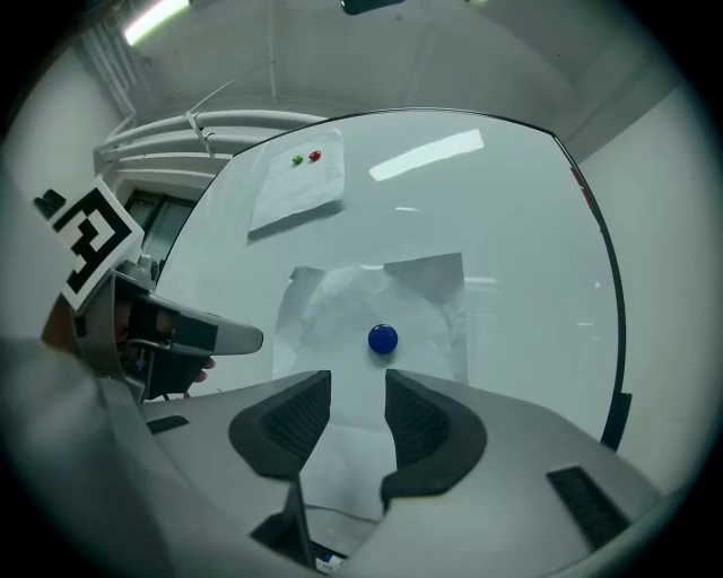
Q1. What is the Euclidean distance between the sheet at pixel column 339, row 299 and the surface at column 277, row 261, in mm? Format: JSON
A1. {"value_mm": 128}

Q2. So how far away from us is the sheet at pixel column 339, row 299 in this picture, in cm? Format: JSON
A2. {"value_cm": 19.5}

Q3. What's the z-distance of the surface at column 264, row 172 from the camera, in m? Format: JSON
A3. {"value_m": 0.374}

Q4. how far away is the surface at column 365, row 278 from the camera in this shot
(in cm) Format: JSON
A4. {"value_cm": 19.5}

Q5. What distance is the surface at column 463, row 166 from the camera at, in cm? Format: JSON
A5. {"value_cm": 21.8}

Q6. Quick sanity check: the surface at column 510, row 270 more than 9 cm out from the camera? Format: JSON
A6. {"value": true}

